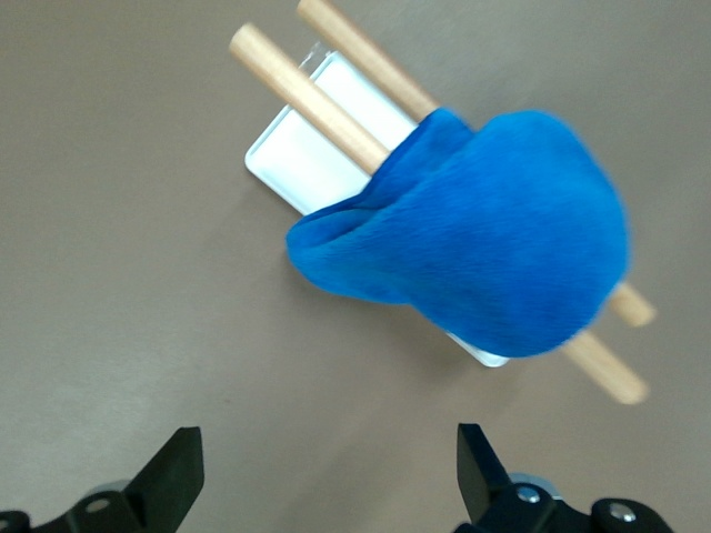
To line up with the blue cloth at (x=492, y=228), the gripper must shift right.
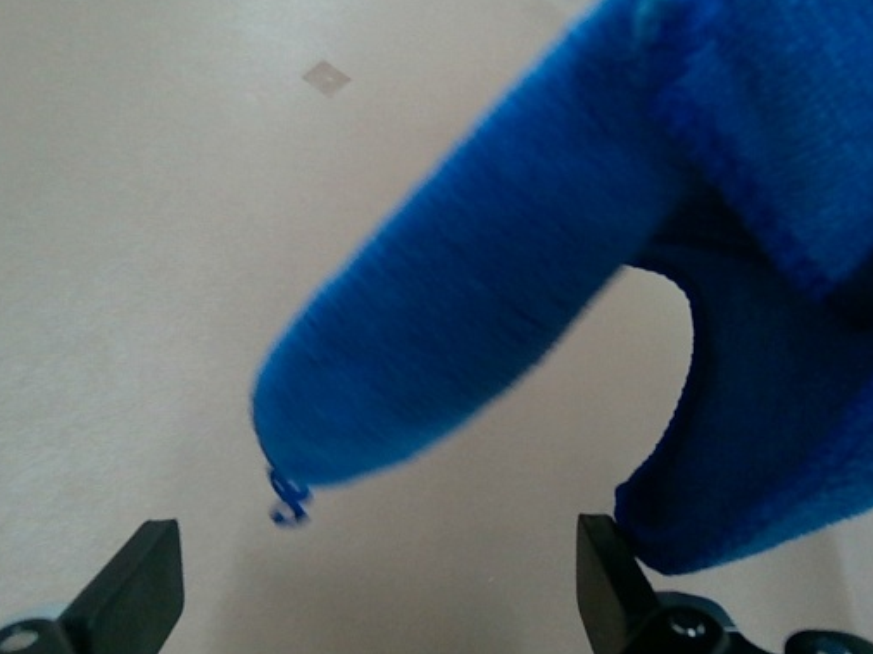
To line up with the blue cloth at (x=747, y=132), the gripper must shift right.
